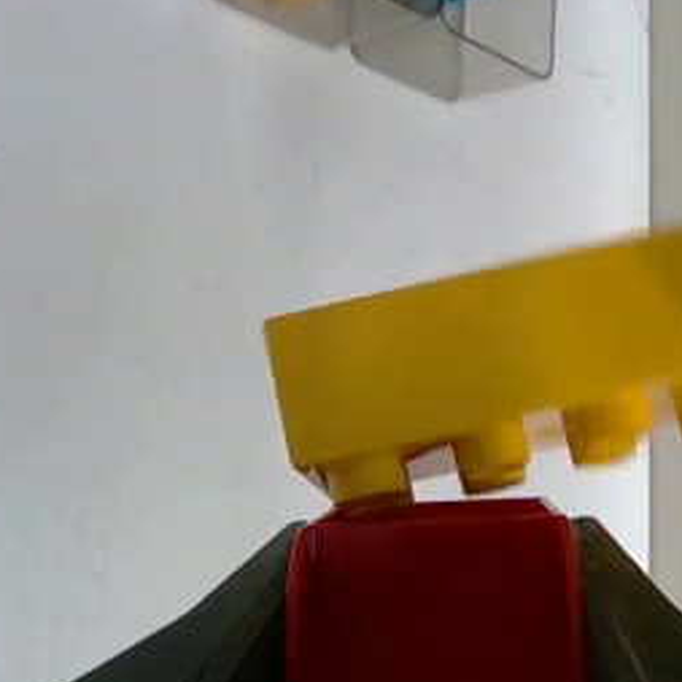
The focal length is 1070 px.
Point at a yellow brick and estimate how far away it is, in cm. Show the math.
Position in the image: (615, 332)
Opposite edges: (513, 266), (552, 437)
Size in pixels = sqrt((552 - 513)^2 + (437 - 266)^2) = 175 px
Physical size: about 2.1 cm
Depth = focal length * physical size / size in pixels = 1070 * 2.1 / 175 = 12.8 cm
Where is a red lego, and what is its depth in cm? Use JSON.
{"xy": [435, 613], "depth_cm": 11.9}
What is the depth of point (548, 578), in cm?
12.2
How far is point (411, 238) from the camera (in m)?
0.52
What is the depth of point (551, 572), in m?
0.12
